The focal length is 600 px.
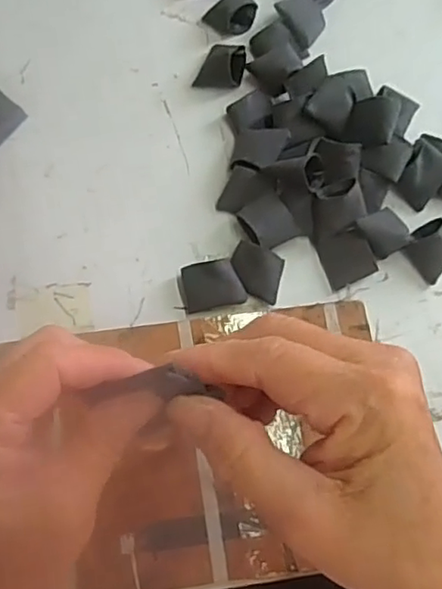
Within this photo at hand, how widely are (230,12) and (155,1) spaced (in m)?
0.07

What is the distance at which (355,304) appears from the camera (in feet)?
1.50

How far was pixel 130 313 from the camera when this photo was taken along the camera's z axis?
450 millimetres

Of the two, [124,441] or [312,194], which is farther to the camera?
[312,194]

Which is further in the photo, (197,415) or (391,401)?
(197,415)

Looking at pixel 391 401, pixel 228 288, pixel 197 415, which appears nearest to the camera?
pixel 391 401

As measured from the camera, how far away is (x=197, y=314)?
17.80 inches

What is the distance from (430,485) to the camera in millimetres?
184

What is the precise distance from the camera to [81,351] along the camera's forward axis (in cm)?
19.9

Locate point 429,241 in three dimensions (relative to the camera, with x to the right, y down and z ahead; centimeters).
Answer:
(15.6, -3.9, 47.3)

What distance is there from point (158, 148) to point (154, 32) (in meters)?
0.12

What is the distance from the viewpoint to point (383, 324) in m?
0.47

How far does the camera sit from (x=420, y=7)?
0.58 m

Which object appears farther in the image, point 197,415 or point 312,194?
point 312,194

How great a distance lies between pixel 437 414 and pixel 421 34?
34.2 cm

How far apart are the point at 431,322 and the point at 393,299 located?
0.107ft

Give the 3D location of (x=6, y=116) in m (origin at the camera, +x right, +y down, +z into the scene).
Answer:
(-0.178, -0.147, 0.489)

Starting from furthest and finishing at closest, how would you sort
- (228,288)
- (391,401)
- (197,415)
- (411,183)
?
(411,183) > (228,288) > (197,415) > (391,401)

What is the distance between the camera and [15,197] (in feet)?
1.55

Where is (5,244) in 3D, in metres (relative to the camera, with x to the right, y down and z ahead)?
(-0.168, -0.039, 0.458)

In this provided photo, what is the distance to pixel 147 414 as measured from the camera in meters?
0.21

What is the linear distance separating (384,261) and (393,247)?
0.02 m

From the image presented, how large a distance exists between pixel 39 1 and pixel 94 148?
0.16m
